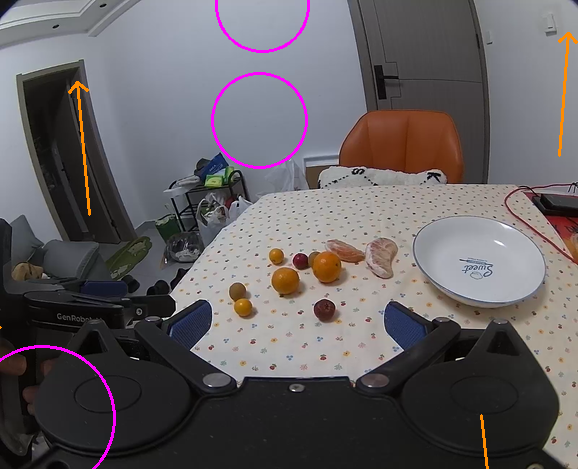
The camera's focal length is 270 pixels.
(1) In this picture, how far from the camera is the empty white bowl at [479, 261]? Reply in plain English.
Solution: About 13.4 inches from the camera.
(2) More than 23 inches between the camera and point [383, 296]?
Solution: No.
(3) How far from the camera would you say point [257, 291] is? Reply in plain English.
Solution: The depth is 15.6 inches.
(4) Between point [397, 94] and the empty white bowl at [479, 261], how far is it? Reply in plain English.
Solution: That's roughly 61.8 inches.
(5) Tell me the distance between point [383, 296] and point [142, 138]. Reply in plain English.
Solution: Approximately 100.9 inches.
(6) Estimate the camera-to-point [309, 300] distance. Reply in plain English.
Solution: Roughly 14.2 inches.
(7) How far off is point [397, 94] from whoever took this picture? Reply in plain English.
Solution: The depth is 59.1 inches.
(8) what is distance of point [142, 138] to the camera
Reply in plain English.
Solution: Looks like 82.8 inches.
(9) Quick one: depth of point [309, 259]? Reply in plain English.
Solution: 16.3 inches or so.
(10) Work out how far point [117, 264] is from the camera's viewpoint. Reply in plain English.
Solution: 83.9 inches.
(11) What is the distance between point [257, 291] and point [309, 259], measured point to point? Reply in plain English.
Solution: Looks like 3.7 inches.
